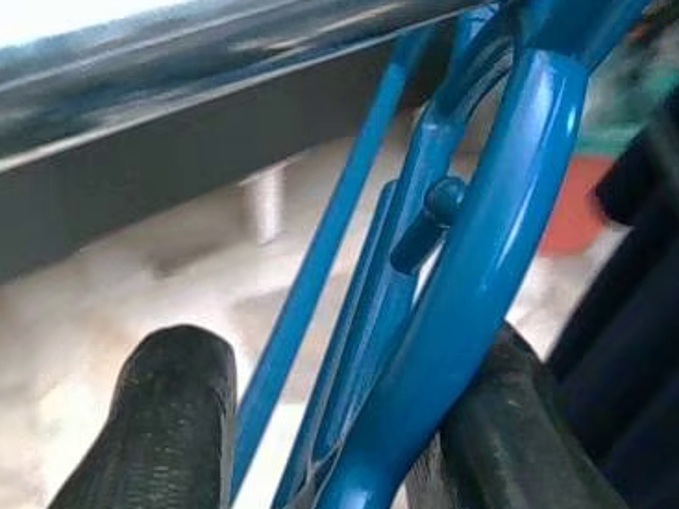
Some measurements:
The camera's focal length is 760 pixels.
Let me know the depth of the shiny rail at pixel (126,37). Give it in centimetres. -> 8.7 cm
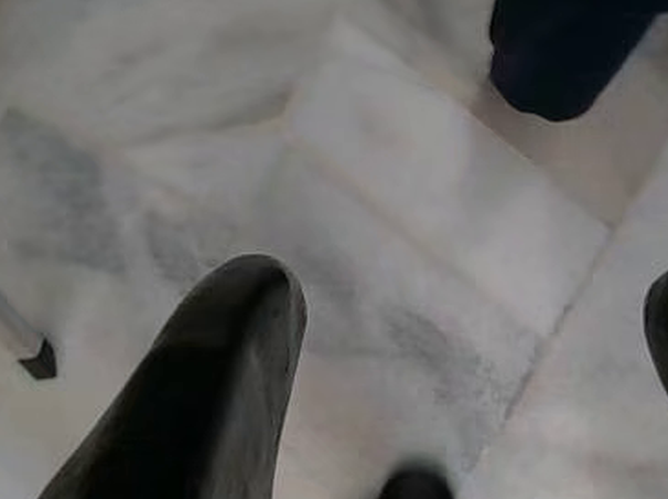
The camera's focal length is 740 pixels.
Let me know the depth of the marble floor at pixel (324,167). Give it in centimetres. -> 65.1 cm
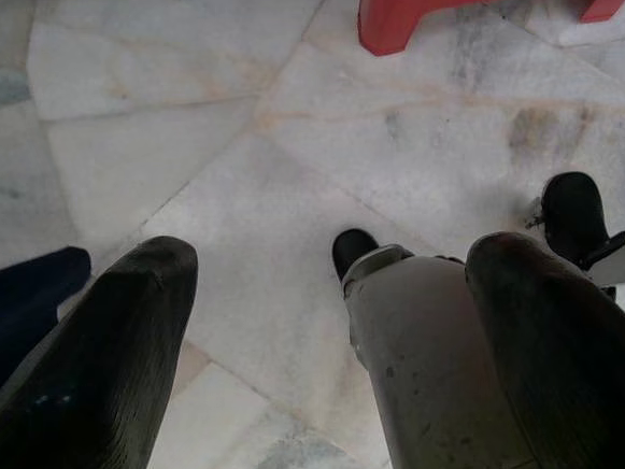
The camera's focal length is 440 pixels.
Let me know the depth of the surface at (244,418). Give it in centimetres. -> 63.3 cm
